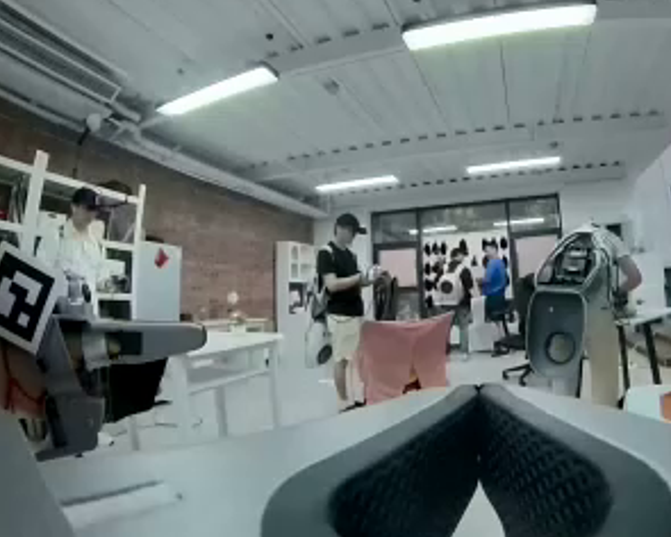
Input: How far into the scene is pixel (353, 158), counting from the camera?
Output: Approximately 4.55 m.
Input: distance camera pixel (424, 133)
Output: Approximately 3.87 m.
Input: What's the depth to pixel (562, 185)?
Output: Approximately 4.56 m.
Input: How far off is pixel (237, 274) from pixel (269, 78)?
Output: Approximately 3.33 m.
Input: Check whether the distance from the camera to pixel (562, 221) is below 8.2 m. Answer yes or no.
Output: Yes.
